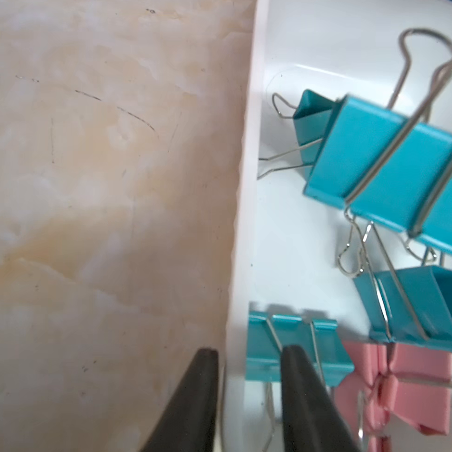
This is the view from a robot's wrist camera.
in-plane offset from the gripper's centerline to the shallow white plastic storage box located at (322,4) ... 1.8 in right and 3.7 in up.
in-plane offset from the gripper's centerline to the teal folding binder clip located at (419,174) ... 1.9 in right and 2.0 in up.
the shallow white plastic storage box located at (322,4) along-axis distance ahead of gripper ... 5.8 in.
remaining stroke from the fingertips to the teal folding binder clip located at (419,174) ... 0.7 in.
